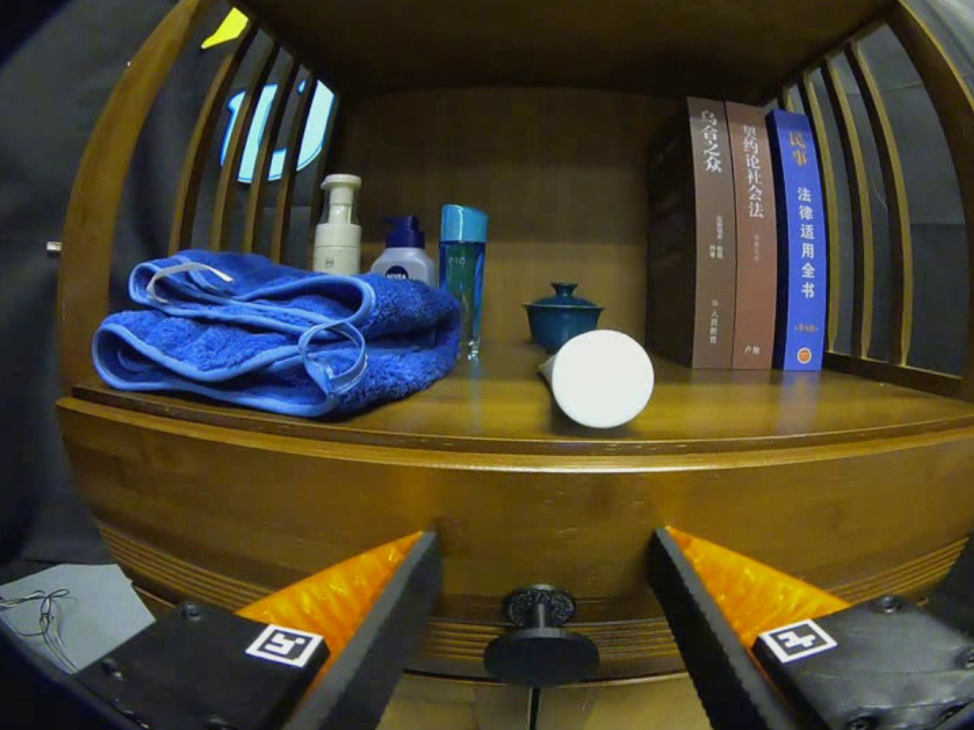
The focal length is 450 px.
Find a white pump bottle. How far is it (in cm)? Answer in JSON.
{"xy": [338, 224], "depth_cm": 34.6}
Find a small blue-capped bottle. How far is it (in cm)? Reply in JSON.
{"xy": [404, 251], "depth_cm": 36.8}
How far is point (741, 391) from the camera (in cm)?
24.2
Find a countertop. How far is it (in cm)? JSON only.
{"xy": [751, 406], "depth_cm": 20.2}
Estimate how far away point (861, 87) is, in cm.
23.1
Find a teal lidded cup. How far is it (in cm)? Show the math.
Pixel: (561, 316)
Edges: (530, 332), (586, 299)
Size in the image = sqrt((586 - 530)^2 + (332 - 299)^2) = 65 px
Actual size ≈ 5.8 cm
Distance from the camera = focal length * actual size / size in the image = 450 * 5.8 / 65 = 40.2 cm
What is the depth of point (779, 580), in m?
0.092
